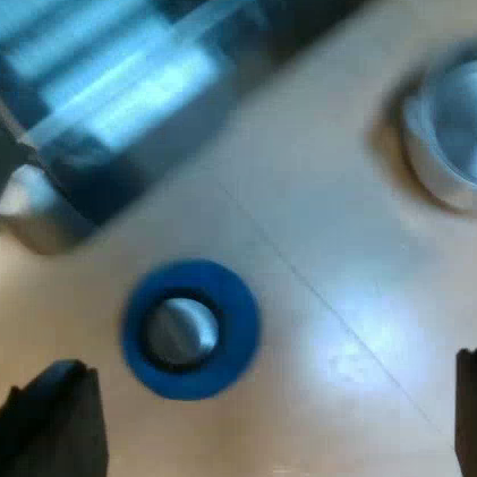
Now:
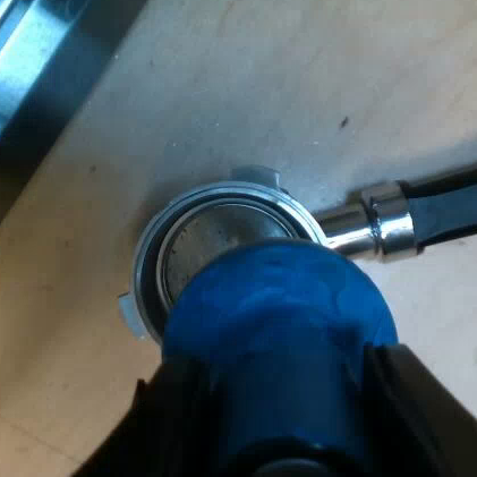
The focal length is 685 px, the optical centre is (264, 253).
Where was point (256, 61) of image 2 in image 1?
out of view
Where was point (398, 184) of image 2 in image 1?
out of view
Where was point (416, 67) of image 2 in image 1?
out of view
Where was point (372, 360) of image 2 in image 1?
on the gripper
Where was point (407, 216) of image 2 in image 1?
out of view
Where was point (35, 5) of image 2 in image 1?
out of view
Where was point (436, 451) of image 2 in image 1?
on the gripper
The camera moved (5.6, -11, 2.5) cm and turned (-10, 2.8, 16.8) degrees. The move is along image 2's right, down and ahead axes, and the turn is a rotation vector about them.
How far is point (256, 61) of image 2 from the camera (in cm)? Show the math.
In image 1: out of view, so can't triangulate
Depth by eye ≈ 23.8 cm
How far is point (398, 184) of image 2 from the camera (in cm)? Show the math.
In image 1: out of view, so can't triangulate
Depth by eye ≈ 23.0 cm
